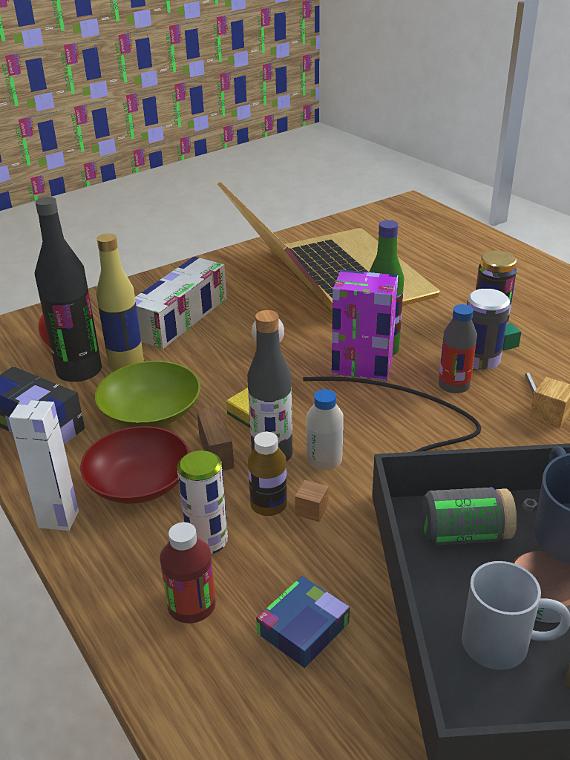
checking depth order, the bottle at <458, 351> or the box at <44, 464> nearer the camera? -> The box.
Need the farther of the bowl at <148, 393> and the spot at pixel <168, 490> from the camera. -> The bowl at <148, 393>.
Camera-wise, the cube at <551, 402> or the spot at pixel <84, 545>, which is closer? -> The spot at pixel <84, 545>.
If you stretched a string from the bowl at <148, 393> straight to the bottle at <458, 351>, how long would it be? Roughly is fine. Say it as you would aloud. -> Forty-nine centimetres.
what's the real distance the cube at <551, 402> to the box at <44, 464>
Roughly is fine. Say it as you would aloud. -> Seventy-two centimetres.
